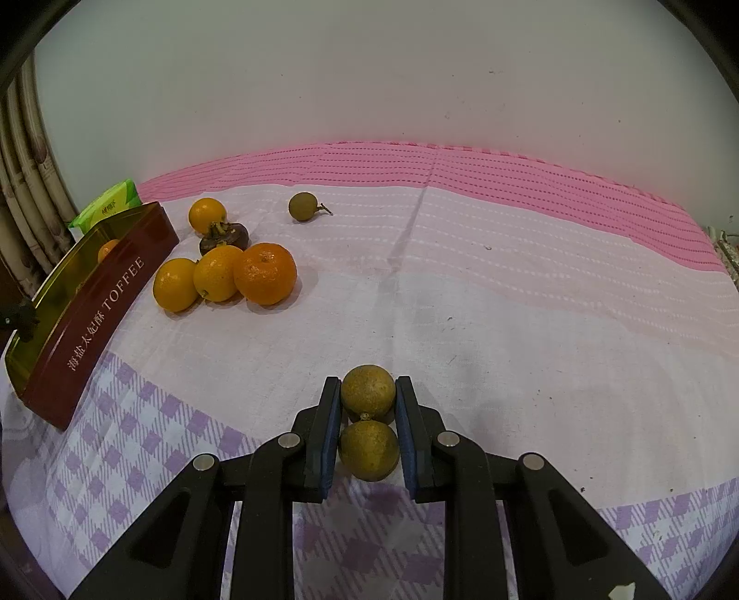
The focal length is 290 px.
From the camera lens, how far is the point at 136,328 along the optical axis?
167 millimetres

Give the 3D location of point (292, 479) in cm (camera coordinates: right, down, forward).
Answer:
(-2.0, 4.5, 6.5)

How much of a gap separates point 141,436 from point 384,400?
14.1cm

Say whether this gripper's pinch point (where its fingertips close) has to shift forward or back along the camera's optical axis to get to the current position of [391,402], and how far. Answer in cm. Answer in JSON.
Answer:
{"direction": "back", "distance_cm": 2.0}

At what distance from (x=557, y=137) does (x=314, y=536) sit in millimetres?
464

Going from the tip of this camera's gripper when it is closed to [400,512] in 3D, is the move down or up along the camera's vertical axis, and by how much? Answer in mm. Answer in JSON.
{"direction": "down", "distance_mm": 41}

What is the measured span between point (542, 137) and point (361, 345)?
0.373 meters

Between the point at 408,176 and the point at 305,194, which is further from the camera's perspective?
the point at 408,176

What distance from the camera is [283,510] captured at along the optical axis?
51 millimetres

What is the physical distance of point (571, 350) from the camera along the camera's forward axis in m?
0.128

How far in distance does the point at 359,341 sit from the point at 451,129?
0.336 metres

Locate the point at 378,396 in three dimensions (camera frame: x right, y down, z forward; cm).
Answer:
(0.4, 3.2, 10.6)

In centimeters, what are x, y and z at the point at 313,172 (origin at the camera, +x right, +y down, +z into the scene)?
(-6.5, -17.0, 31.3)

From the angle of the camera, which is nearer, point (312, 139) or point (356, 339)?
point (356, 339)

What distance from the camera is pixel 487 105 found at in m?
0.274

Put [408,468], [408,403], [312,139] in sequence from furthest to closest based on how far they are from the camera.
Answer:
[312,139], [408,403], [408,468]

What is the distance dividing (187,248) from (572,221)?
0.371m

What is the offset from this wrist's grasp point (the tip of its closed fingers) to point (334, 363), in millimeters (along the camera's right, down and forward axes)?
(-18, -11, 12)

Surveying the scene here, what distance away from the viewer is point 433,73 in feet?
0.862

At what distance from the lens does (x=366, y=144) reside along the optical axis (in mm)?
352

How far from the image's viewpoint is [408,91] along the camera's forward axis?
0.293 m

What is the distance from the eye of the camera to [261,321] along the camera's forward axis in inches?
6.49

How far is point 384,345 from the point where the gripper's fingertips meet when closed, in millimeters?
25

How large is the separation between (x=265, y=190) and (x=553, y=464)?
35.1 centimetres

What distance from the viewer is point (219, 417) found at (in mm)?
125

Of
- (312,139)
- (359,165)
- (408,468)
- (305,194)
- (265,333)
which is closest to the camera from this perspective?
(408,468)
